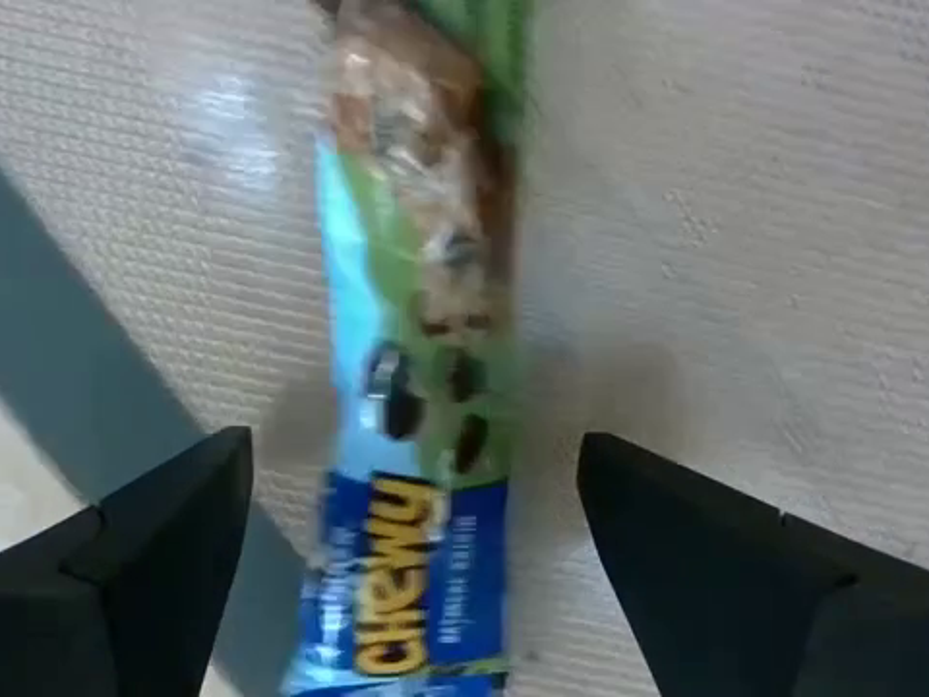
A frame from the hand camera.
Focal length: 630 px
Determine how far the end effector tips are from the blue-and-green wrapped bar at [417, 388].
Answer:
16mm
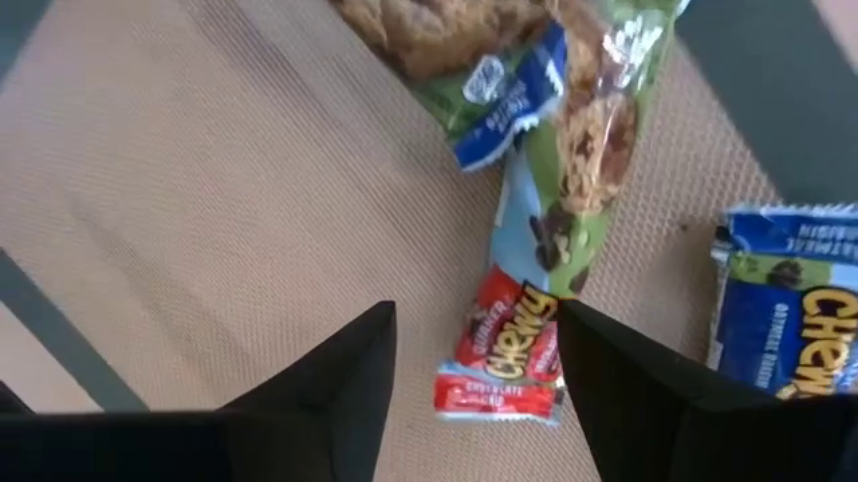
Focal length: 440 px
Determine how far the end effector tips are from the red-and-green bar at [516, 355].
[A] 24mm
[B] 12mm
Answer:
[A]
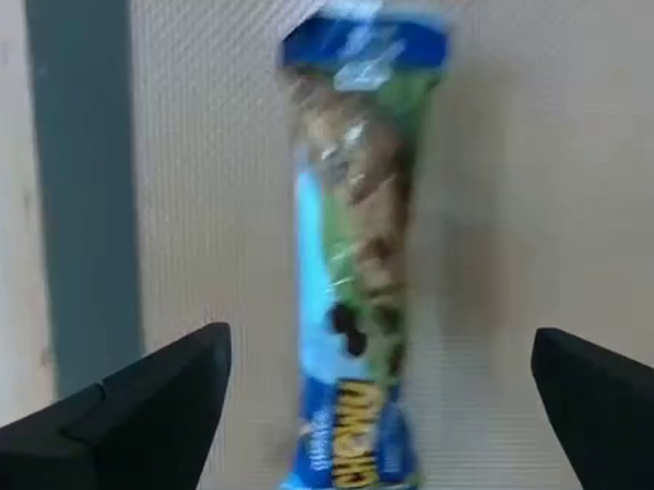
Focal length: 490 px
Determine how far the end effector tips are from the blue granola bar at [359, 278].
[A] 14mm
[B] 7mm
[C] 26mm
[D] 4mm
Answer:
[C]
